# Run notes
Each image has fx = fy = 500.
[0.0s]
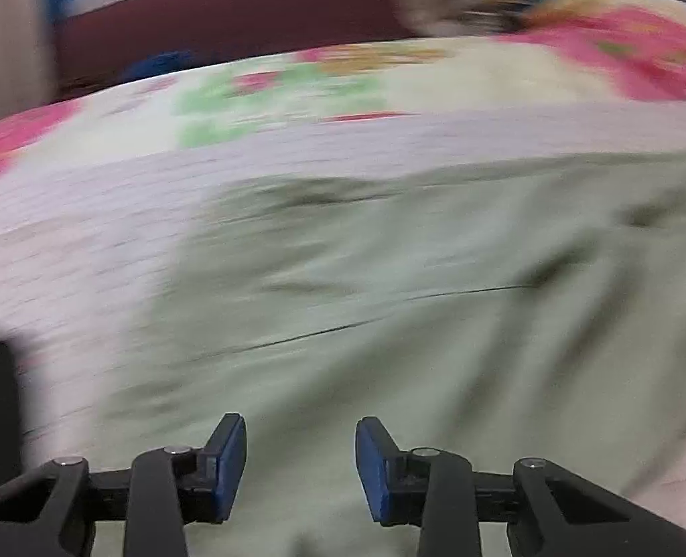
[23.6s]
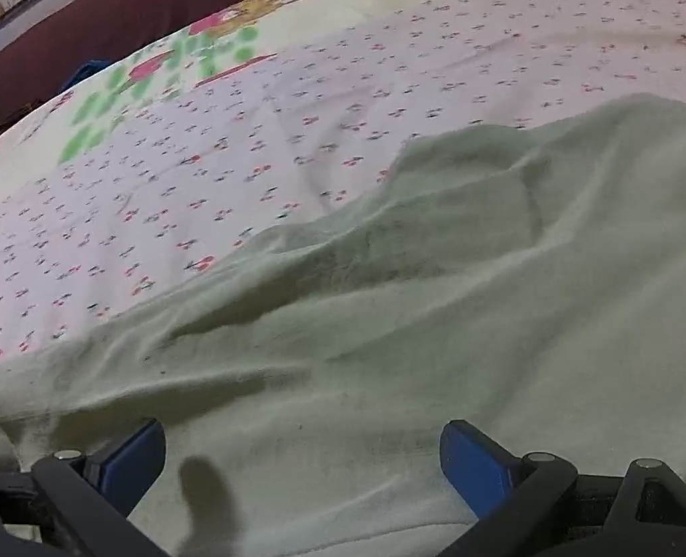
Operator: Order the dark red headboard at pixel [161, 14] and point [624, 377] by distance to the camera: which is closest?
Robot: point [624, 377]
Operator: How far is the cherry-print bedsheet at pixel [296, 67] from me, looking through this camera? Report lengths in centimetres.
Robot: 48.9 centimetres
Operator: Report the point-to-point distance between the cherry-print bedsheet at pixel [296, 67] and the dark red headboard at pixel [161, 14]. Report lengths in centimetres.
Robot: 168.0 centimetres
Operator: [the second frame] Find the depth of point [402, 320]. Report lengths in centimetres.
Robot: 17.9 centimetres
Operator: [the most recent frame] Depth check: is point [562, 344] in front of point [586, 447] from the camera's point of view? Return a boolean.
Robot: false
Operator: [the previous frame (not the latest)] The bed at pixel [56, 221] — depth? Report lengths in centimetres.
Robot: 46.1 centimetres
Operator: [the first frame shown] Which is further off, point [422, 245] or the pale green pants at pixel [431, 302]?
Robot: point [422, 245]
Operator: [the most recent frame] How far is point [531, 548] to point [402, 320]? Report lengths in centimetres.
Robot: 11.5 centimetres
